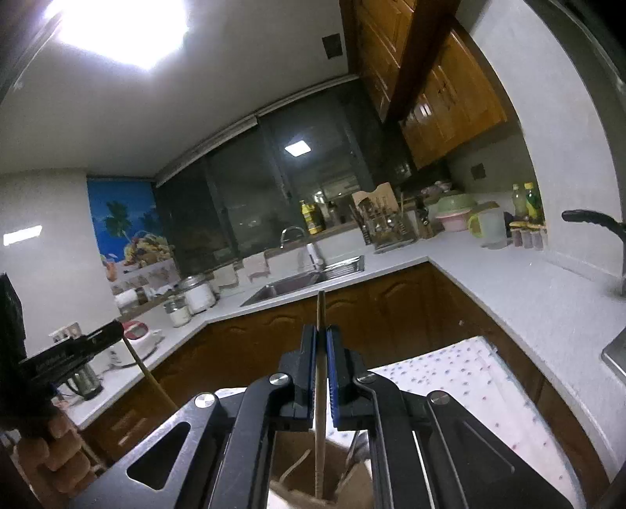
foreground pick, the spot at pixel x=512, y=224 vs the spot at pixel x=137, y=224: the spot at pixel x=512, y=224
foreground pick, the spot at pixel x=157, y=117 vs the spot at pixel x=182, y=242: the spot at pixel x=157, y=117
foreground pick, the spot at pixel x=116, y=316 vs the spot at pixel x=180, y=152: the spot at pixel x=116, y=316
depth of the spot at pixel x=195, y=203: 2.1 m
